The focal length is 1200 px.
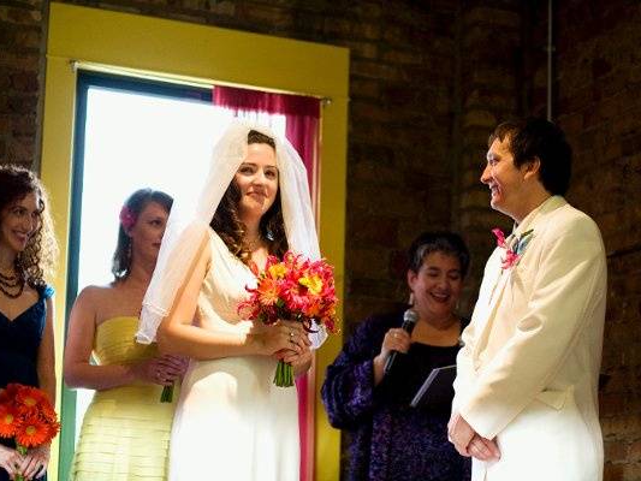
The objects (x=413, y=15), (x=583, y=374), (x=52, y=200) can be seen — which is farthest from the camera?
(x=413, y=15)

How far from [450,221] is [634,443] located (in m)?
1.56

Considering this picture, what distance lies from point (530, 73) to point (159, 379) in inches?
123

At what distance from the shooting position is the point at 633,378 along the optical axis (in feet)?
16.9

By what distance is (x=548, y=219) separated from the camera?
11.0 feet

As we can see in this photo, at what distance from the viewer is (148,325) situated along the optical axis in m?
3.44

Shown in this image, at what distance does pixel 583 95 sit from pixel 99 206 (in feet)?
7.78

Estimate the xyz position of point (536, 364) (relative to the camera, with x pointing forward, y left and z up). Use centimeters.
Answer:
(313, -56, -32)

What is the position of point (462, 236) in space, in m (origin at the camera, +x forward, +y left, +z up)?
(6.04, -0.71, 0.02)

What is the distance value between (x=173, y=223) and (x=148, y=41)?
2.26 m

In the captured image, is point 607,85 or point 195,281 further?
point 607,85

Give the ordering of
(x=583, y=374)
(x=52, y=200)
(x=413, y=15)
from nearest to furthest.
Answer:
(x=583, y=374)
(x=52, y=200)
(x=413, y=15)

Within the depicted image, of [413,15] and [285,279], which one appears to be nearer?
[285,279]

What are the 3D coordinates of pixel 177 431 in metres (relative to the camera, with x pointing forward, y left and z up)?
(3.41, 0.40, -0.54)

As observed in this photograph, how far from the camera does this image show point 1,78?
17.6 feet

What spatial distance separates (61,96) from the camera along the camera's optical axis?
17.7ft

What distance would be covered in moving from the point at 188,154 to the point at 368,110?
0.94 metres

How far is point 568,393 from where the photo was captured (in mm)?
3165

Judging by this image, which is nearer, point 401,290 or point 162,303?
point 162,303

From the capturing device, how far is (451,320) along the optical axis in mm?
4672

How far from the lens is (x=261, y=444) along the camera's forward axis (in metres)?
3.36

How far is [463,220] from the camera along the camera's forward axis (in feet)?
19.8

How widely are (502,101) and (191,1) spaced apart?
165 cm
